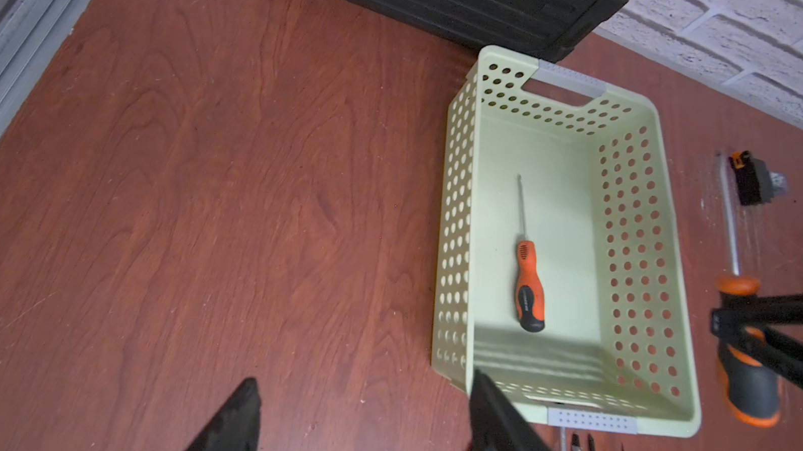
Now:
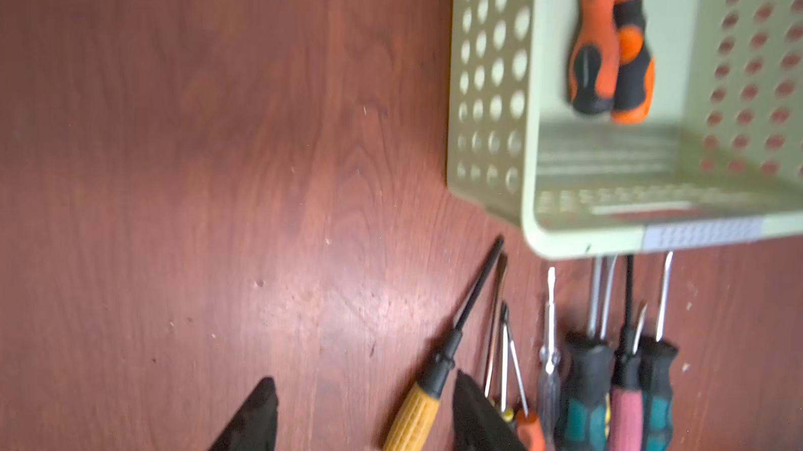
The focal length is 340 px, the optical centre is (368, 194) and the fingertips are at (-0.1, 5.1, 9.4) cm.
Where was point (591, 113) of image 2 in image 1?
[533, 330]
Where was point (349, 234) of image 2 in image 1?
[376, 397]
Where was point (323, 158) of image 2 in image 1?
[366, 340]
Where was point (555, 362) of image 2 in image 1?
out of view
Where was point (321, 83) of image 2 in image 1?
[370, 293]
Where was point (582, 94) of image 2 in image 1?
[525, 316]
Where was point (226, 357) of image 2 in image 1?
out of view
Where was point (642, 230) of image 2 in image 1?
[545, 408]
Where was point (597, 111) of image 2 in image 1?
[536, 329]
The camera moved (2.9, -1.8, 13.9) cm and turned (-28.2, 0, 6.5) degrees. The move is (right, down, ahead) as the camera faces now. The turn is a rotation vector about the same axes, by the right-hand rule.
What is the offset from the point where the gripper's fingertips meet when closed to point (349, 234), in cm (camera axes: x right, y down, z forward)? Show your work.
Match in image 1: (376, 397)
Lens distortion: small
Corrected for the turn = (376, 397) rotated by (28.2, 0, -6.5) degrees = (386, 208)
Shift in x = 386 - 349 = 37 px
Pixels from centre = 386 - 368 = 18 px
Depth = (focal length × move right - pixels from centre × move ahead) / shift = (340 × 2.9 - 18 × 13.9) / 37 = (986 - 250.2) / 37 = 735.8 / 37 = 19.9 cm
Right of the camera ≈ -1.2 cm
Down from the camera ≈ 2.2 cm
From the fingertips = (right, down, depth) - fingertips = (-1.2, 2.2, 19.9) - (-0.1, 5.1, 9.4) = (-1.1, -2.9, 10.5) cm
Between the fingers? no
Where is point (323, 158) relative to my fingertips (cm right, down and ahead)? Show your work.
Match in image 1: (366, 340)
Lens distortion: small
Corrected for the turn = (366, 340) rotated by (28.2, 0, -6.5) degrees = (372, 164)
Shift in x = 372 - 323 = 49 px
Pixels from centre = 372 - 368 = 4 px
Depth = (focal length × move right - pixels from centre × move ahead) / shift = (340 × 2.9 - 4 × 13.9) / 49 = (986 - 55.6) / 49 = 930.4 / 49 = 19.0 cm
Right of the camera = (x - centre x) × depth / focal length = (323 - 368) × 19.0 / 340 = -2.5 cm
Down from the camera = (y - centre y) × depth / focal length = (158 - 194) × 19.0 / 340 = -2.0 cm
From the fingertips = (right, down, depth) - fingertips = (-2.5, -2.0, 19.0) - (-0.1, 5.1, 9.4) = (-2.4, -7.1, 9.6) cm
Between the fingers? no
